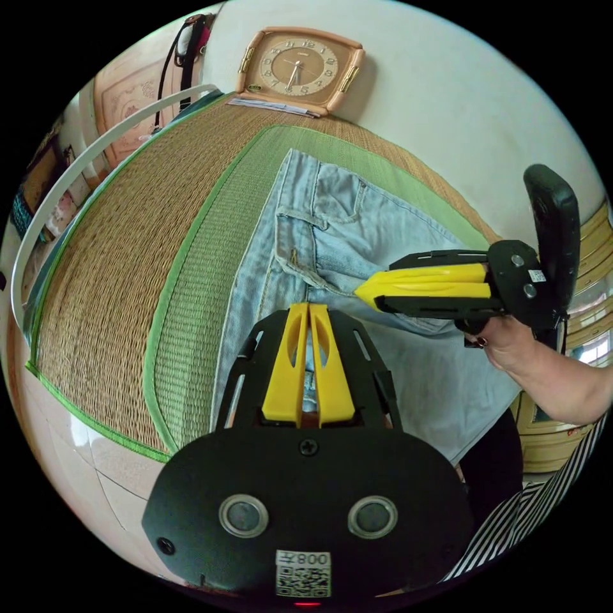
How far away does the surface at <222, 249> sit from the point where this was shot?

22.0 centimeters.

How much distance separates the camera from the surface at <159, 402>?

14.5 centimeters.

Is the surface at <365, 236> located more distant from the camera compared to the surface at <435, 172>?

Nope.

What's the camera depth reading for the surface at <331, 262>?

24.6 centimeters.

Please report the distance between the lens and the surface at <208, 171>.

25.5 centimeters.

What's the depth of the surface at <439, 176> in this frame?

66.5 centimeters.

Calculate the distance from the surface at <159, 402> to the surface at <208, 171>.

39.9 centimeters.

